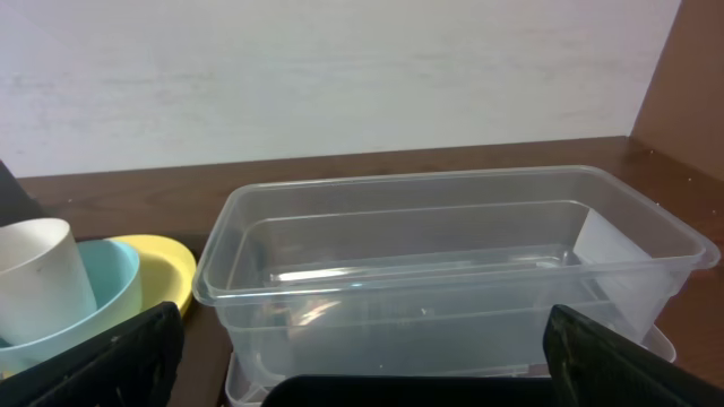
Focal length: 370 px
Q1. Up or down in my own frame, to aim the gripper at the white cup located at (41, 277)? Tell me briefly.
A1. The gripper should go down.

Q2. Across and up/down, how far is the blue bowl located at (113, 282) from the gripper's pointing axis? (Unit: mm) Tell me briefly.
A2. Go 224 millimeters to the left and 132 millimeters down.

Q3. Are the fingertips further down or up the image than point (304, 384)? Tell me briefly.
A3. In the image, the fingertips appear further up.

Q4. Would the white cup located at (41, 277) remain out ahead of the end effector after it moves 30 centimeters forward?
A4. nope

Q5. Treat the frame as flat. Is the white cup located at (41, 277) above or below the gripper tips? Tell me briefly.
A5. The white cup located at (41, 277) appears above the gripper tips in the frame.

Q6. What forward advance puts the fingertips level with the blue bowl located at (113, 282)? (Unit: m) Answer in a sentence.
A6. Counting only the direction the gripper points, the blue bowl located at (113, 282) is ahead of the jaw tips by 0.197 meters.

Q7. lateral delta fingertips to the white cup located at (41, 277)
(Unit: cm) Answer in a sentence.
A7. Centering the tool tip on the white cup located at (41, 277) calls for a sideways translation of 22.2 centimeters to the left.

